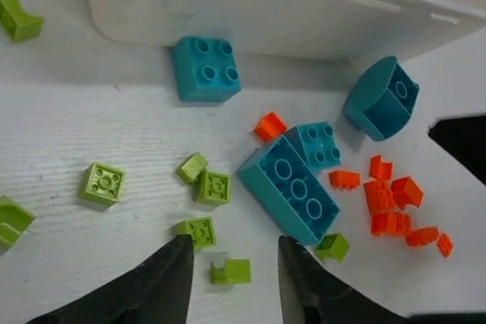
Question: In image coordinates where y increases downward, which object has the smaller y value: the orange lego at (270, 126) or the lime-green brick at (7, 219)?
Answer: The orange lego.

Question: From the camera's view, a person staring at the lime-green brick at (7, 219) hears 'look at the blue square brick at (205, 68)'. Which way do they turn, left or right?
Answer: Right.

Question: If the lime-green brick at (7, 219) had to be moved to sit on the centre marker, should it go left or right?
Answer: Right.

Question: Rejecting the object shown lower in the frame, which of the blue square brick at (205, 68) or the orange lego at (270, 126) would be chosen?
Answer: The blue square brick.

